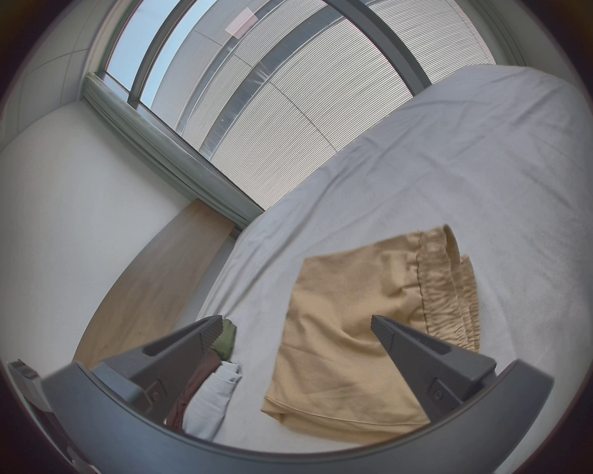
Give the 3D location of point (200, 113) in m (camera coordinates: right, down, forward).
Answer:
(-0.659, -0.855, 0.824)

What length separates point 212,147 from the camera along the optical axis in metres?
0.98

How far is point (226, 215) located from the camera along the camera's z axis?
3.983 ft

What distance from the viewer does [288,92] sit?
72.1cm

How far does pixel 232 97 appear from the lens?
0.76 m

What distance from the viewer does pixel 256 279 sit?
1.633 feet

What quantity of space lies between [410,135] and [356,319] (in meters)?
0.51

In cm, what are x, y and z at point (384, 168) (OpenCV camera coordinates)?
(22.4, -17.6, 35.4)

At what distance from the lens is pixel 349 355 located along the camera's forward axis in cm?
12.4

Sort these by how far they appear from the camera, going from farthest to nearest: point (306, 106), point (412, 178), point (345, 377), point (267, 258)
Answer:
point (306, 106) > point (267, 258) > point (412, 178) > point (345, 377)

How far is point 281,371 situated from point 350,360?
0.322 feet

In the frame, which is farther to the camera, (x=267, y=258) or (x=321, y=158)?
(x=321, y=158)

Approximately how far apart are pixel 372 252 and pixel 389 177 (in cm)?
22.2

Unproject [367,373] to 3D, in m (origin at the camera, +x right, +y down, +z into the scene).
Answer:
(0.060, 0.114, 0.102)

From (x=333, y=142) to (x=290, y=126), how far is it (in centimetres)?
28.1

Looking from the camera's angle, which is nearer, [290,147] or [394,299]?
[394,299]

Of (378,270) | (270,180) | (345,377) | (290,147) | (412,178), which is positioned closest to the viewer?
(345,377)

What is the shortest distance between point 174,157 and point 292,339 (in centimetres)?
131.5

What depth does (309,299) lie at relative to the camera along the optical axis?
0.721ft

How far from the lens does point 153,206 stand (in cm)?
90.8

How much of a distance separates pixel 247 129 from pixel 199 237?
2.603 ft

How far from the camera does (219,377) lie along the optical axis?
26.0 cm
